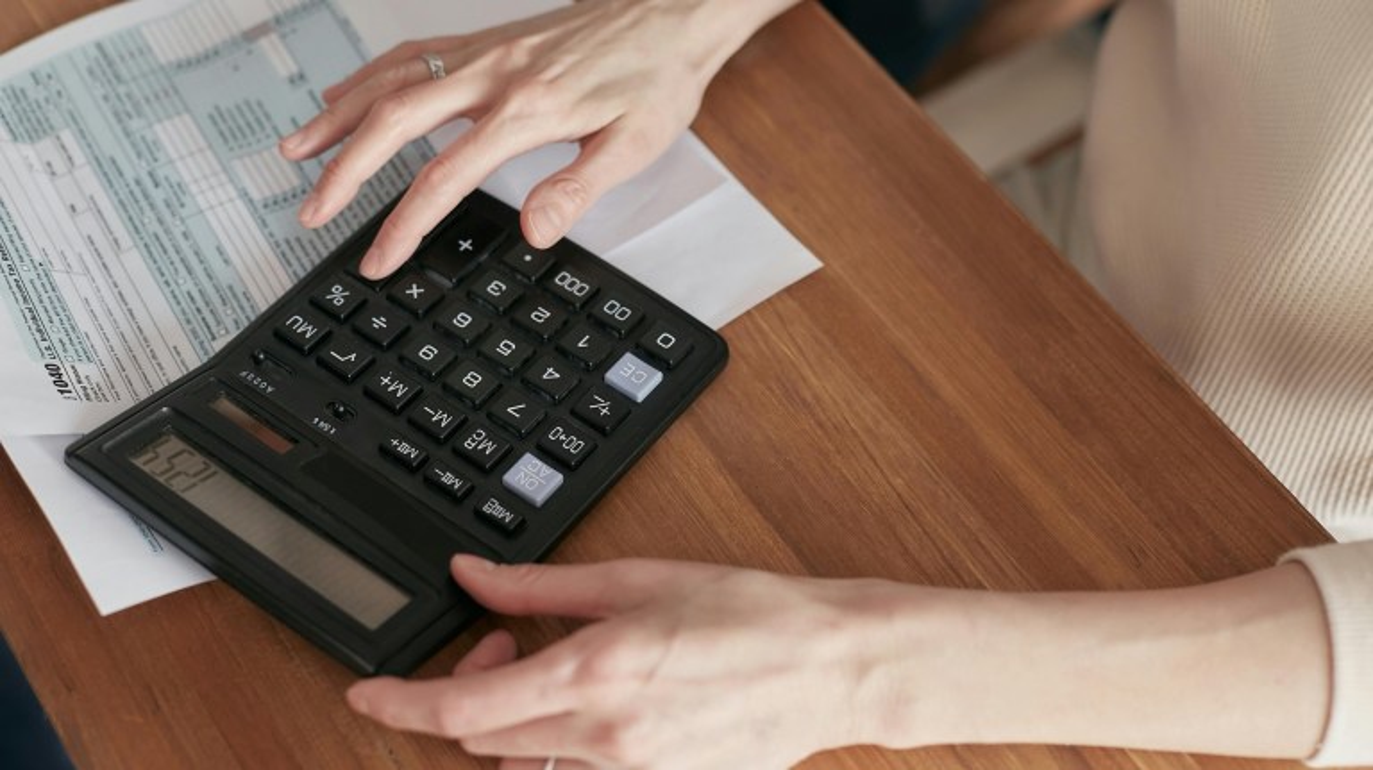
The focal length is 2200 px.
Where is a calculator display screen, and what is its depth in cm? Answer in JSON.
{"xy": [269, 529], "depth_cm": 87.3}
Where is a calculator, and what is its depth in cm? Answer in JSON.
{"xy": [404, 427], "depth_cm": 90.3}
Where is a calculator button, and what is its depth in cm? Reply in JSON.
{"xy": [460, 247], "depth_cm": 95.7}
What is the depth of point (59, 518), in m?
0.879
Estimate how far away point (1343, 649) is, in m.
0.858
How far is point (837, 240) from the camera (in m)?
0.997
